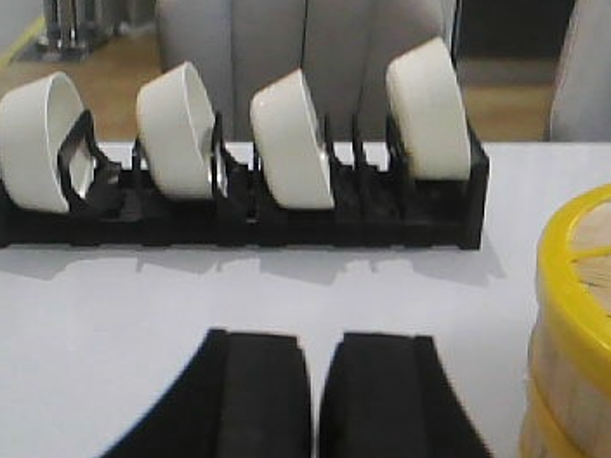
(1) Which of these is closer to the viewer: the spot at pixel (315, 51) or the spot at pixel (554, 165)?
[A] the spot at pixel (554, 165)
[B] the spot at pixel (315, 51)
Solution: A
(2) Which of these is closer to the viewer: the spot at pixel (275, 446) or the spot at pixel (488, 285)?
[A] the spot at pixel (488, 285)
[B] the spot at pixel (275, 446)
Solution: B
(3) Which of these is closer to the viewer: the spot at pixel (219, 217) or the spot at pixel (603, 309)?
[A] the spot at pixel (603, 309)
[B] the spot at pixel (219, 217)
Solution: A
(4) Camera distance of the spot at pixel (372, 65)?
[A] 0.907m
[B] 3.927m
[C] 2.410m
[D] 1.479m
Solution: D
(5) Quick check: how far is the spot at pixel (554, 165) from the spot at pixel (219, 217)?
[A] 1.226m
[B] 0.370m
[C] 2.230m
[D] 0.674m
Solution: B
